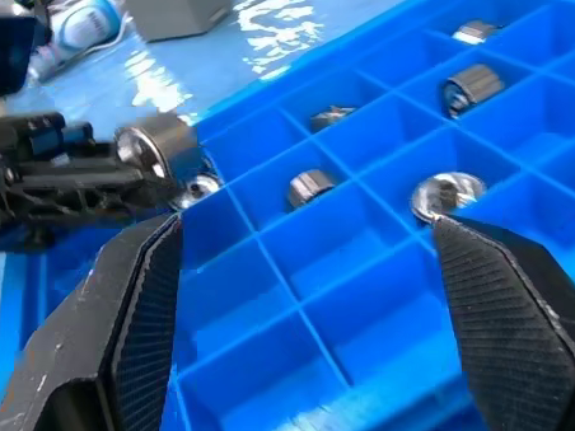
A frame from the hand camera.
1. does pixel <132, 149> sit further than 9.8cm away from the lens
Yes.
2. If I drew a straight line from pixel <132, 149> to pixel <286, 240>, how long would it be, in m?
0.081m.
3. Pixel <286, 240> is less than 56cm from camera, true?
Yes.
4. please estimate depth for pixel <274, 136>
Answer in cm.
30.3cm.
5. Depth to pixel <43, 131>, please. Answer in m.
0.219m.
